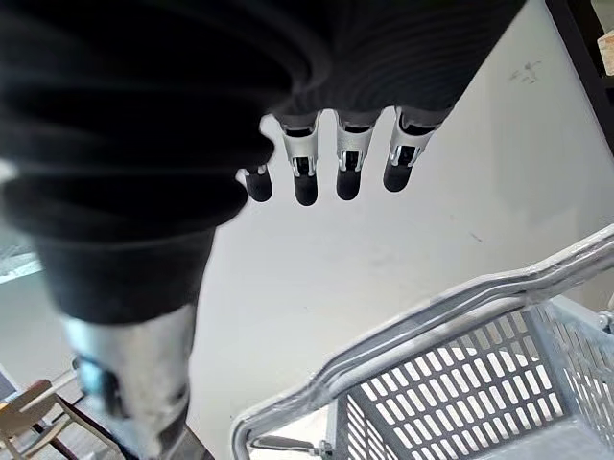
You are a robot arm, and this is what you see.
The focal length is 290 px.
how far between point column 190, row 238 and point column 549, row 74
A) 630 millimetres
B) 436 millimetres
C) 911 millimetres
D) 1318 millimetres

A

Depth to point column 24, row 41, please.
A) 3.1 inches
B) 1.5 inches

B

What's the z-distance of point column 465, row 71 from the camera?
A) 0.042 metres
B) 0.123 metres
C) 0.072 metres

C

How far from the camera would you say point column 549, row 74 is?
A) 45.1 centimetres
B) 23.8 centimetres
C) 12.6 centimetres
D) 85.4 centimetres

A

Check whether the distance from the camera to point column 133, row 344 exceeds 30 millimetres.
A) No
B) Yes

B

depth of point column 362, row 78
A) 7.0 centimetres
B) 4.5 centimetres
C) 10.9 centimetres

A

